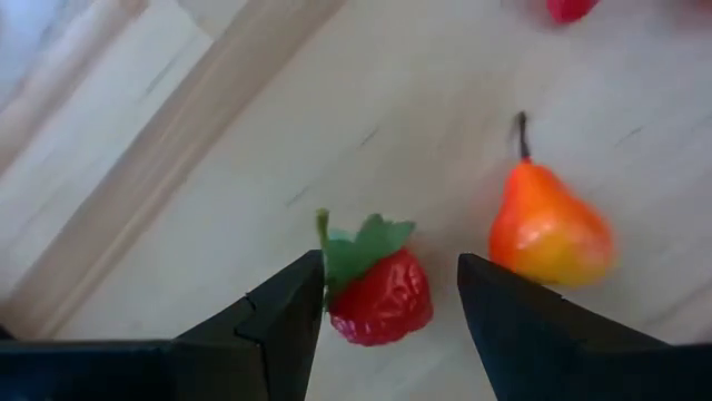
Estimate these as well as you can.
depth from camera for the spot at pixel (617, 254) -> 4.4 in
How far apart, point to point, are the spot at pixel (254, 107) and the spot at pixel (272, 253)? -> 2.0 in
How far are the spot at pixel (171, 316) and the spot at pixel (428, 173) from each other? -> 4.3 in
Need depth of the spot at pixel (171, 316) from the camera. -> 5.4 in
